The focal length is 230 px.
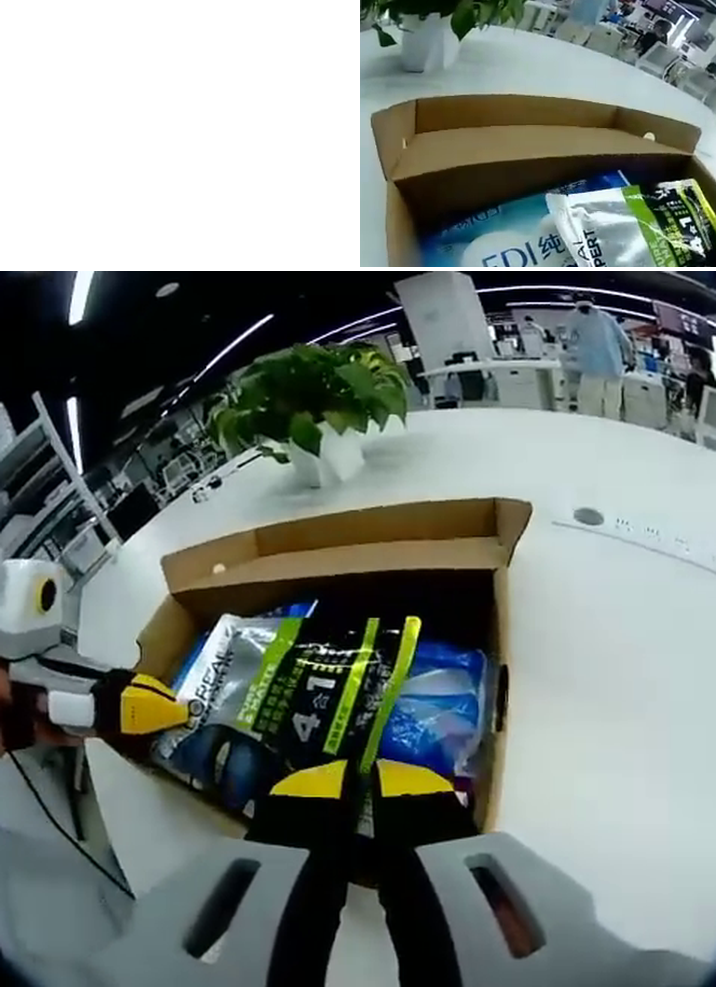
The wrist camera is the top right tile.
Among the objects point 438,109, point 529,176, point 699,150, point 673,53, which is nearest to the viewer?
point 529,176

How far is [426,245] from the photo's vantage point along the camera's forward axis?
0.443 feet

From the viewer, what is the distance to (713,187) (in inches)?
7.44

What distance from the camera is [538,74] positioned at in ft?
1.708

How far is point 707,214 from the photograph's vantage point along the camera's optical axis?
0.463 ft

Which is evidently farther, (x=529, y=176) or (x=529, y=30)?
(x=529, y=30)

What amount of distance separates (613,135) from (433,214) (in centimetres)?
22.0

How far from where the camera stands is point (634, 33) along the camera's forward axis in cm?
263.5

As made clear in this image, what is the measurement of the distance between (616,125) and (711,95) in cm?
321.6

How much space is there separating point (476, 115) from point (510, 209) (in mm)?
154

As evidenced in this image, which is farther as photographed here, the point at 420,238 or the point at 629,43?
the point at 629,43

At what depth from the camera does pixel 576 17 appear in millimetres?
2373

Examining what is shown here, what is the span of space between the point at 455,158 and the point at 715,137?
2.641 ft

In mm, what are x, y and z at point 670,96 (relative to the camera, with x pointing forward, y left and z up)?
(768, -484, 172)

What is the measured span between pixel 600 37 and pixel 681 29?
52.02 inches

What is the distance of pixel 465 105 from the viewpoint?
269 mm

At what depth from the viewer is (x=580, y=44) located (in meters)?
2.620

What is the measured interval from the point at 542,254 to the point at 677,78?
3.385m

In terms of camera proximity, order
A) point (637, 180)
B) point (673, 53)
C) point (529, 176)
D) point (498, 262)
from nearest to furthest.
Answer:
1. point (498, 262)
2. point (529, 176)
3. point (637, 180)
4. point (673, 53)

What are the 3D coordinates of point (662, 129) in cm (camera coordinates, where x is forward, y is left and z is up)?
(27.5, -16.4, 1.2)

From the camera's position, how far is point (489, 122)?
0.286m

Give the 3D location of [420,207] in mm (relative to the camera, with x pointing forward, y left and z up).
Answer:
(133, 82, -40)

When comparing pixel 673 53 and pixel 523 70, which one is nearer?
pixel 523 70
